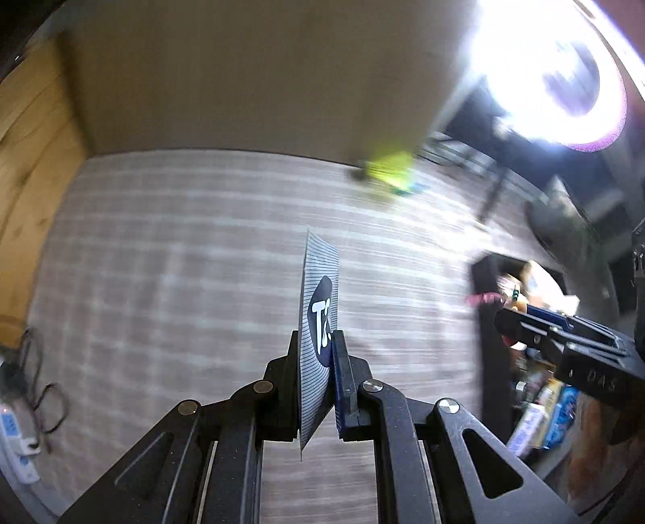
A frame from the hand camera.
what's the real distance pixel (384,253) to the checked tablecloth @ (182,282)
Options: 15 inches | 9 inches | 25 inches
9 inches
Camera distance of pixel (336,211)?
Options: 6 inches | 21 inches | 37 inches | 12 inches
12 inches
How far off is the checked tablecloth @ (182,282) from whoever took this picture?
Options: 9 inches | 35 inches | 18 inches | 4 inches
9 inches
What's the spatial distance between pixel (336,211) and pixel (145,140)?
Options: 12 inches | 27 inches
12 inches
